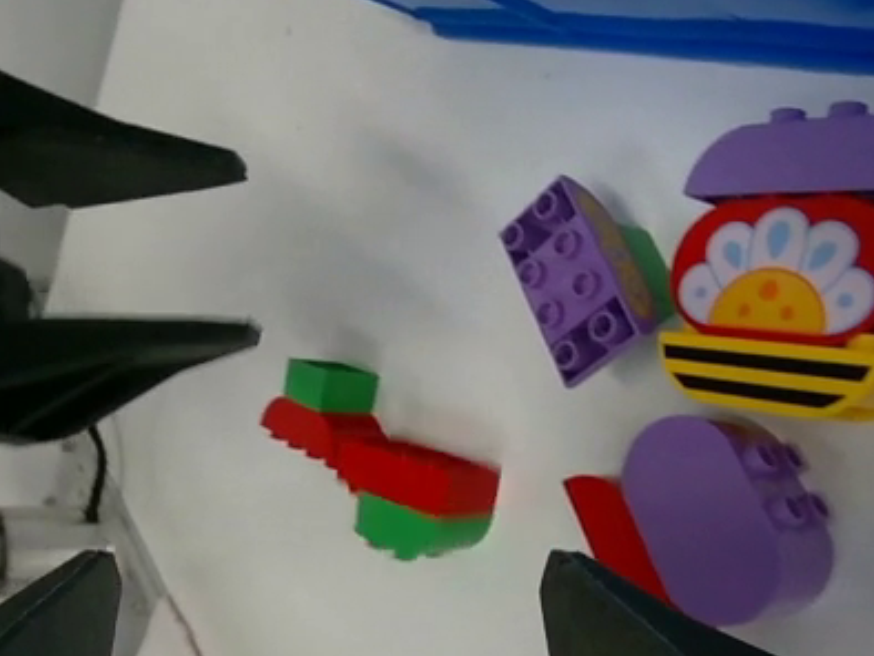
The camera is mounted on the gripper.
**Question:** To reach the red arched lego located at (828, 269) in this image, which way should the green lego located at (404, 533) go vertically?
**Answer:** up

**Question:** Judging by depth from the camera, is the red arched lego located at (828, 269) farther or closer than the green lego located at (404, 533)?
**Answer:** closer

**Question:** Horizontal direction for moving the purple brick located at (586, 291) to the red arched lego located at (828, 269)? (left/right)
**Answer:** right

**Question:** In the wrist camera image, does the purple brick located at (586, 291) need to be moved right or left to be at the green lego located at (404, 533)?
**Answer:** left

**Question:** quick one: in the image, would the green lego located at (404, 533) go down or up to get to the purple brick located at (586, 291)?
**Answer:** up

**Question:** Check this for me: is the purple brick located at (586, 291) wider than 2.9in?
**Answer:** Nope

